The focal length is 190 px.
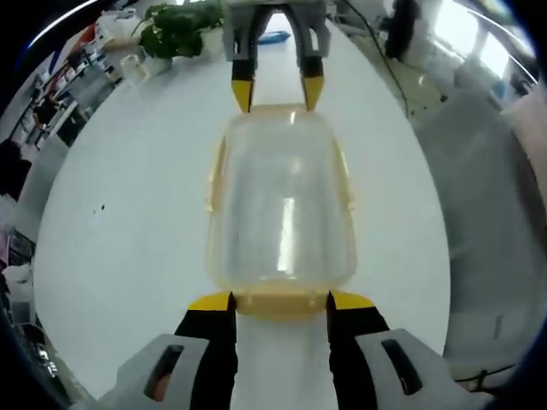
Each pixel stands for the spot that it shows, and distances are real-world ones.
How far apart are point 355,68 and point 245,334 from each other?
61.4 centimetres

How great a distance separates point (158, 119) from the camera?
33.9 cm

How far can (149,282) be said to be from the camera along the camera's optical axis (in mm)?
193

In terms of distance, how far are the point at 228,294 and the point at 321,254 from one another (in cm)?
12.0

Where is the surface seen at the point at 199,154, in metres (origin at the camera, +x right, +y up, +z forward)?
(-0.117, 0.079, 0.272)

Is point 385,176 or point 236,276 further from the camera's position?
point 385,176

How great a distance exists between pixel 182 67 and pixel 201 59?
0.249 feet

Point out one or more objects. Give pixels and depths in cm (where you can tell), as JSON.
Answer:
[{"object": "clear container", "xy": [279, 209]}, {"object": "white table", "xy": [123, 257], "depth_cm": 20.9}]

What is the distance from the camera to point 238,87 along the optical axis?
163 mm

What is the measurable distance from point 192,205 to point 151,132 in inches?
9.36

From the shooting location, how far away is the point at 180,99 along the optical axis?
36.1cm

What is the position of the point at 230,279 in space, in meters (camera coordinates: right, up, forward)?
(-0.047, -0.080, 0.187)

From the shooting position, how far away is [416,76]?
1847 mm

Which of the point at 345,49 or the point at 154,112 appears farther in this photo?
the point at 345,49

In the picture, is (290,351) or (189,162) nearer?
(290,351)

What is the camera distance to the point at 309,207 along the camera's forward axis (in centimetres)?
21.2

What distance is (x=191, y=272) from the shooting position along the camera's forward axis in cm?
19.7

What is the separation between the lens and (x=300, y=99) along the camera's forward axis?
0.31 meters
